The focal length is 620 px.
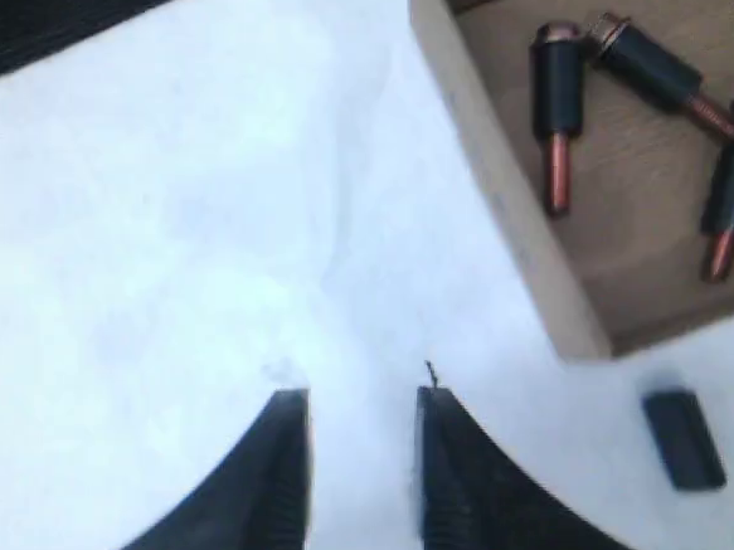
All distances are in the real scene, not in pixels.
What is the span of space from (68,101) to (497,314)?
0.638ft

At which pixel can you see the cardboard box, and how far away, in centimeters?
(495, 196), 23.4 centimeters

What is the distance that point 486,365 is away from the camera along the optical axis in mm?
235

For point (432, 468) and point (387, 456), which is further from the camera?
point (387, 456)

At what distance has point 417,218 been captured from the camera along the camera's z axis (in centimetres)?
24.3

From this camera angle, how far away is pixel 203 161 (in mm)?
250

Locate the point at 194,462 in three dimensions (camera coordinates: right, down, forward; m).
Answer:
(-0.065, 0.070, 0.235)

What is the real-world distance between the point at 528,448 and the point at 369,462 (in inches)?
2.29

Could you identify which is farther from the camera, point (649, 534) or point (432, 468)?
point (649, 534)

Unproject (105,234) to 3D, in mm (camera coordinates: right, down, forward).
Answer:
(-105, -16, 248)

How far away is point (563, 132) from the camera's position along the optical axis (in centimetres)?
23.6

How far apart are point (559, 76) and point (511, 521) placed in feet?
0.64

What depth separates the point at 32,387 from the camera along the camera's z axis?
0.793 ft

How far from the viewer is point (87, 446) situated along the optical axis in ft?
0.78

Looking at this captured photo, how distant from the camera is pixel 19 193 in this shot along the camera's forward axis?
252mm

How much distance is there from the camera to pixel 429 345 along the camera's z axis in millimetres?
237

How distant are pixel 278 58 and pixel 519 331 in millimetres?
146
